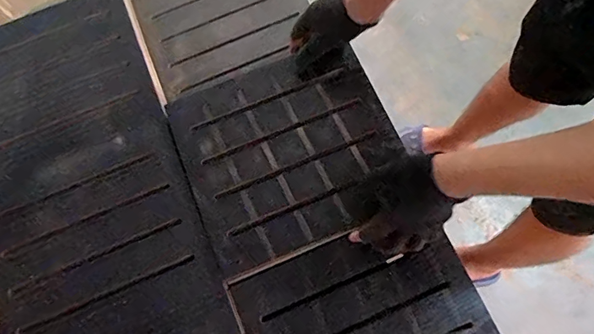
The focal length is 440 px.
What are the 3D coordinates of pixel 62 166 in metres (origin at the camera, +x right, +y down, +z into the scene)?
(-0.366, 0.000, 0.689)

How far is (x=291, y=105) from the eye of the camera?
69.2 centimetres

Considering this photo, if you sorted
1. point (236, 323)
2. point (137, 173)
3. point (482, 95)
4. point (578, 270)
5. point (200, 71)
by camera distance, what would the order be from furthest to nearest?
point (578, 270) > point (482, 95) > point (200, 71) > point (137, 173) > point (236, 323)

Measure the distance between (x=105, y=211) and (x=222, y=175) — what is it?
184 millimetres

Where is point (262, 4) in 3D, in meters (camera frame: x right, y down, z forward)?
(-0.067, -0.315, 0.858)

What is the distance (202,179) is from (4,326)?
335 millimetres

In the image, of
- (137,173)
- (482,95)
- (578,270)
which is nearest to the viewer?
(137,173)

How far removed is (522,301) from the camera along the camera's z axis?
1.231 m

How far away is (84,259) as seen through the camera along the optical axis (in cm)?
64.0

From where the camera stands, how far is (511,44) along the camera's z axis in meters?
1.439

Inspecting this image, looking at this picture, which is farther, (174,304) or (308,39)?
(308,39)

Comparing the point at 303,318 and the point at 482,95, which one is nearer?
the point at 303,318

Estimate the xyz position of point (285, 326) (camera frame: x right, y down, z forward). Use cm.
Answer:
(-1.6, 21.8, 60.5)

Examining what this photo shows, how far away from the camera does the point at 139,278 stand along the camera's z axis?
2.049ft

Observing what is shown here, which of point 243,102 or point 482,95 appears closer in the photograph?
point 243,102

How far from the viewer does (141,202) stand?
660 mm

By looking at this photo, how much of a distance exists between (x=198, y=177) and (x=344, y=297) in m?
0.275

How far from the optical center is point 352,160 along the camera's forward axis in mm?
651

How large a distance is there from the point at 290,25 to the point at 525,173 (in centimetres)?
54.2

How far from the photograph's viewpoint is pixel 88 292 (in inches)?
24.53

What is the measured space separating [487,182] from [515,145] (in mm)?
47

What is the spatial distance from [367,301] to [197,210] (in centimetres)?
27.5

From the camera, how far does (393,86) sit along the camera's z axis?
147.5cm
